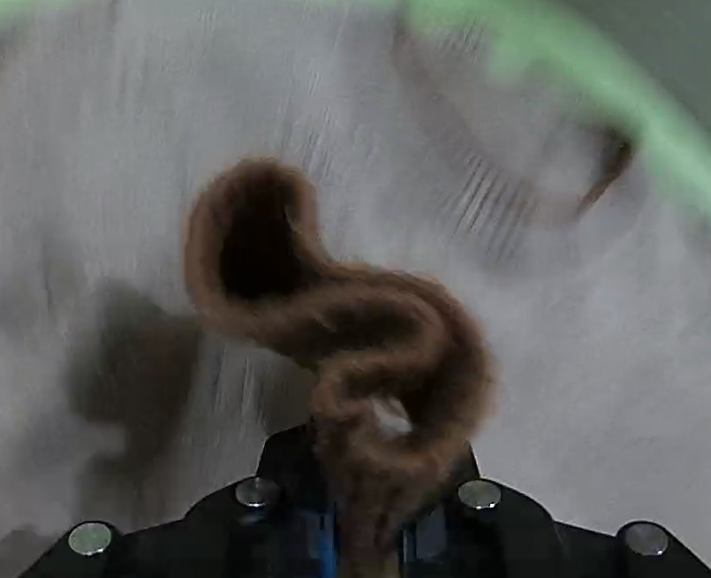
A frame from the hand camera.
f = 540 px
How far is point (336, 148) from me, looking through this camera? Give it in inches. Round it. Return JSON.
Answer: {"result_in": 8}
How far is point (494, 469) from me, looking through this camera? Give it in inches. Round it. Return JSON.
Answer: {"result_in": 7}
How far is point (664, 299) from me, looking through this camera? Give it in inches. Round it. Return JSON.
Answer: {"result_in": 8}
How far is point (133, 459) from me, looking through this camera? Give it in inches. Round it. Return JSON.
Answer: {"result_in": 5}
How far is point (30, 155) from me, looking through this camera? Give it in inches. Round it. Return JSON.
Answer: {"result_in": 6}
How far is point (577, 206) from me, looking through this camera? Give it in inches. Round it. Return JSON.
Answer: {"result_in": 9}
